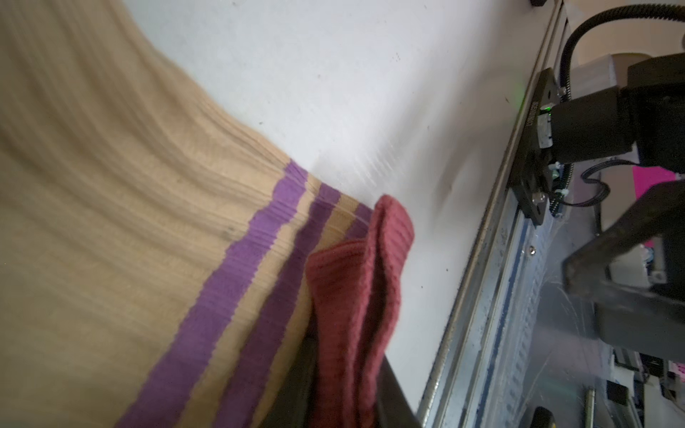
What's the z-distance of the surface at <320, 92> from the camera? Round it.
I'd say 11 cm.

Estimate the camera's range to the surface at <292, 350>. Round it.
Roughly 9 cm.

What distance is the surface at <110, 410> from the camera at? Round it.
About 7 cm from the camera.

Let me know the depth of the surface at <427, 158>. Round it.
Close to 16 cm.

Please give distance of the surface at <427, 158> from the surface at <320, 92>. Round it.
Roughly 8 cm in a straight line.

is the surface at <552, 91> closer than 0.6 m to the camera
yes

